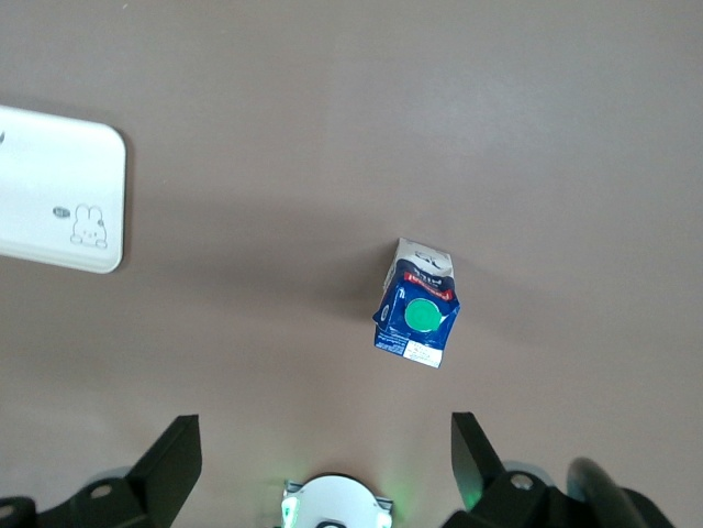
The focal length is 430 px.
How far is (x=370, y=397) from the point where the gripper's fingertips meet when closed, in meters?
0.534

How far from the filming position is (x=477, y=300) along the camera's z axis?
2.030ft

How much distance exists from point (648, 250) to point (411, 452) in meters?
0.465

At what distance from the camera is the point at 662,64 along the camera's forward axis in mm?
521

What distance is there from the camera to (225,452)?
727 mm

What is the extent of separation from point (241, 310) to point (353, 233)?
21.3cm

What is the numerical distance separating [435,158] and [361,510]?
1.828 ft

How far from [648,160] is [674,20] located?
16.2cm

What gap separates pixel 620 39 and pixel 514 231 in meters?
0.264

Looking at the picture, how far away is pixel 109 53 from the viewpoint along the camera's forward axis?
1.900 feet

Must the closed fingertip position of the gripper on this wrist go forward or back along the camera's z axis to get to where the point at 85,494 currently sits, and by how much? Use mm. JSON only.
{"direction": "back", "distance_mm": 63}

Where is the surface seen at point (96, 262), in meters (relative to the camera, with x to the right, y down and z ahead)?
(-0.396, -0.005, 0.648)

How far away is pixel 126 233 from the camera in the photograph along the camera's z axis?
64.1cm

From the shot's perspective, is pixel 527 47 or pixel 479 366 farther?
pixel 479 366

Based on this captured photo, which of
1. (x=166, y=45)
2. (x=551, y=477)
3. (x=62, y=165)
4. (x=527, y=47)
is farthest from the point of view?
(x=551, y=477)

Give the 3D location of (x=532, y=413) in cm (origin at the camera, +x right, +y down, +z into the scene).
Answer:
(27.6, 22.8, 65.6)

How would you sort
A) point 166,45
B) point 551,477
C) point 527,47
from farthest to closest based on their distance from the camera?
1. point 551,477
2. point 166,45
3. point 527,47

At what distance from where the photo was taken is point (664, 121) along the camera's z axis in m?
0.537

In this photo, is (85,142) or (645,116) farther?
(85,142)

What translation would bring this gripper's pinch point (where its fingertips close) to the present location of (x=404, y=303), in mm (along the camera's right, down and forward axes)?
(62, -22, 264)

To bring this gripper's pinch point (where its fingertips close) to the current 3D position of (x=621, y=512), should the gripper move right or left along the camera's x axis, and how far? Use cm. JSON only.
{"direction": "right", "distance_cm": 6.8}

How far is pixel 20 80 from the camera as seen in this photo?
599 mm

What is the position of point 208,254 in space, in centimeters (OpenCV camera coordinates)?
(-21.9, -1.7, 63.9)

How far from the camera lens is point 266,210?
61.4 cm

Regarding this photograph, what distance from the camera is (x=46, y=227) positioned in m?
0.644

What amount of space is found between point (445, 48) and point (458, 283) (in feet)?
1.027

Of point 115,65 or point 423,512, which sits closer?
point 115,65
